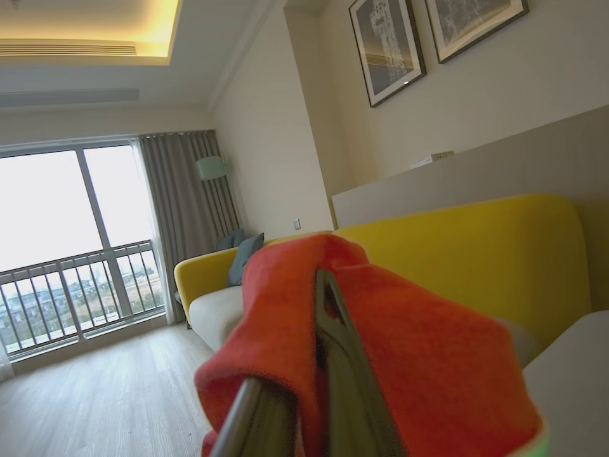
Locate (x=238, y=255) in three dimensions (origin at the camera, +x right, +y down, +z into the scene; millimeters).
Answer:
(-539, 222, 2569)

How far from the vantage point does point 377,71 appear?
5.757ft

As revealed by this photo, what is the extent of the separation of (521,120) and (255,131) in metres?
1.971

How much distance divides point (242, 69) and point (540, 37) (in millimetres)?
2170

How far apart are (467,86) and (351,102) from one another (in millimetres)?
767

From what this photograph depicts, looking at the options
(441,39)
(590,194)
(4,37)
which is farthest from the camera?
(4,37)

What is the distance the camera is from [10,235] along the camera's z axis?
3.020 meters

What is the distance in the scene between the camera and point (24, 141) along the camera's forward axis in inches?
112.75

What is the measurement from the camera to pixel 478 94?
1.323m

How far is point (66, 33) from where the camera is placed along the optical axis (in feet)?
7.778

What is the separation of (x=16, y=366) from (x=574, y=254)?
12.965 ft

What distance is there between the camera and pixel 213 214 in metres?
3.493

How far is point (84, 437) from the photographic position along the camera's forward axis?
1479 millimetres

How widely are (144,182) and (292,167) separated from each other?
1876mm

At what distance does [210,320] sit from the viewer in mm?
1840

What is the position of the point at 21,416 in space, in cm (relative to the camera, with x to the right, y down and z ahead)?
(-173.4, 115.5, 186.9)

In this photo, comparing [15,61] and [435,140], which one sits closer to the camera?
[435,140]

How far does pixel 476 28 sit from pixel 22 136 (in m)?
3.692

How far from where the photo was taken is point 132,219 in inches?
137.43

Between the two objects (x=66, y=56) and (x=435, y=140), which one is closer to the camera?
(x=435, y=140)

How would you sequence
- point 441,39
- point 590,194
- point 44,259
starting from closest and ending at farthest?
point 590,194, point 441,39, point 44,259

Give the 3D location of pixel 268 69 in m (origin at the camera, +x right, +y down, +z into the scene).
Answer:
(-0.259, -1.154, 2.271)

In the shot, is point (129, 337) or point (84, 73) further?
point (129, 337)
